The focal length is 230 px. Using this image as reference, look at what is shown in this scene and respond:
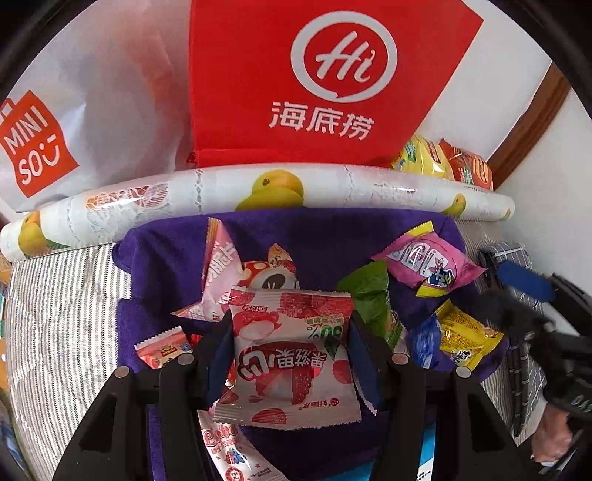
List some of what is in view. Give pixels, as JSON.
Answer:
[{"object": "Miniso bag", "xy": [74, 122]}]

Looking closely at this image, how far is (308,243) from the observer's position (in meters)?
0.20

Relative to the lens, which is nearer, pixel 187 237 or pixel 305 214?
pixel 187 237

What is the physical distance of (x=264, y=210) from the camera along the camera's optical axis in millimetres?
177

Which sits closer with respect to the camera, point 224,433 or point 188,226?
point 224,433

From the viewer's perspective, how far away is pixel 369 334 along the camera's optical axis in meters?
0.09

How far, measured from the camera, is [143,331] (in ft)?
0.39

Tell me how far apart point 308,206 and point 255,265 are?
0.250 ft

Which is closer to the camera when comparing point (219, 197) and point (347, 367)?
point (347, 367)

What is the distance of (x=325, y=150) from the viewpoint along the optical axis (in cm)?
20.5

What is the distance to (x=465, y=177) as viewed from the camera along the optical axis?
33.2 cm

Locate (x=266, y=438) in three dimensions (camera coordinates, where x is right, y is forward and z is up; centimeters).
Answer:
(-1.9, 12.8, -13.3)

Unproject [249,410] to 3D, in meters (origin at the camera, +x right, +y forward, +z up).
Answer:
(-0.019, 0.083, -0.068)

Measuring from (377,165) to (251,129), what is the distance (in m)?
0.15

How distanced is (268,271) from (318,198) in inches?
3.18

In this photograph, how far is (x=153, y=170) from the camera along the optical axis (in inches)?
6.87

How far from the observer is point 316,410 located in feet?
0.28

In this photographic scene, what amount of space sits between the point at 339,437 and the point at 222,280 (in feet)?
0.50
